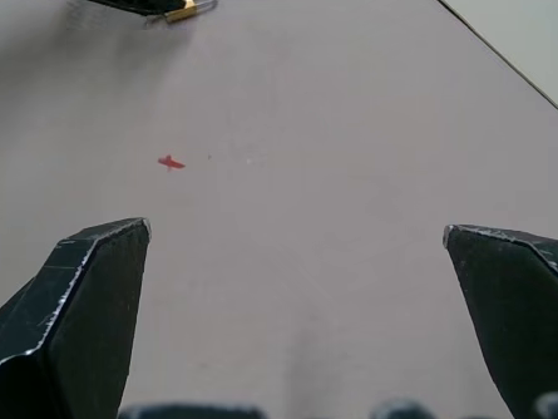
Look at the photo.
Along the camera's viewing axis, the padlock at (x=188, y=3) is 34.0 cm out.
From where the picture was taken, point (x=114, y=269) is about 7.9 cm away.
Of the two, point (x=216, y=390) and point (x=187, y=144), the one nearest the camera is point (x=216, y=390).
